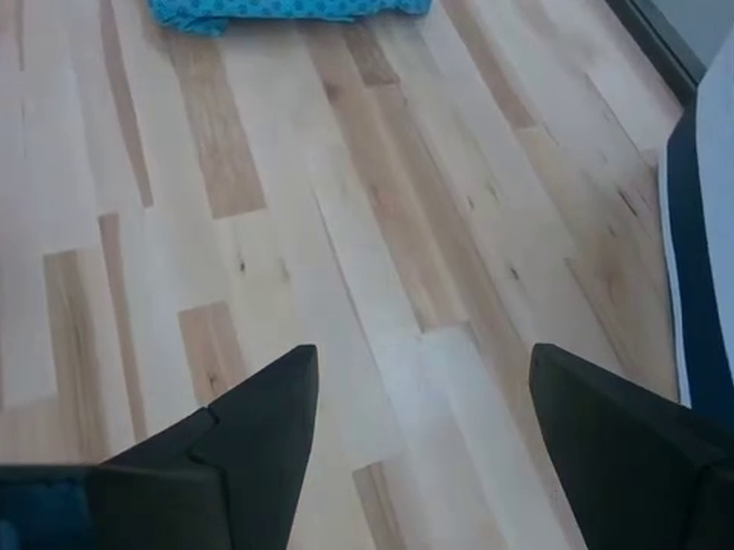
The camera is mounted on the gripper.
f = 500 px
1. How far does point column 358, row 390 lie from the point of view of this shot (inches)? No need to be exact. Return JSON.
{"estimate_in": 15}
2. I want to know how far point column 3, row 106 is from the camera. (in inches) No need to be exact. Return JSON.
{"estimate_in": 17}
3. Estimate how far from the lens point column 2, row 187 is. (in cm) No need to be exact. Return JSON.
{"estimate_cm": 41}
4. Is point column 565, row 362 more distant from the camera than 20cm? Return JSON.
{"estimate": false}
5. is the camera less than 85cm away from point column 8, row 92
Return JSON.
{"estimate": true}
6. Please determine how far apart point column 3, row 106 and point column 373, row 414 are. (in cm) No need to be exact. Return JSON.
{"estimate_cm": 42}
